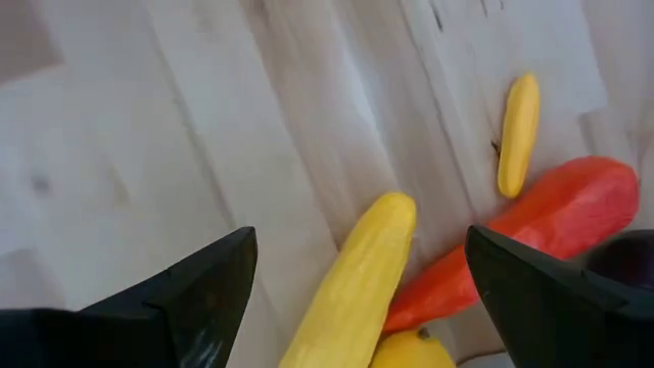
[request] Is the right half of the image free of the red carrot-shaped toy at (531, 230)?
[reply] no
[request] If the photo were cut along a vertical line running between the long yellow toy banana at (360, 274) and the red carrot-shaped toy at (531, 230), which piece would hold the red carrot-shaped toy at (531, 230), the left or right one?
[reply] right
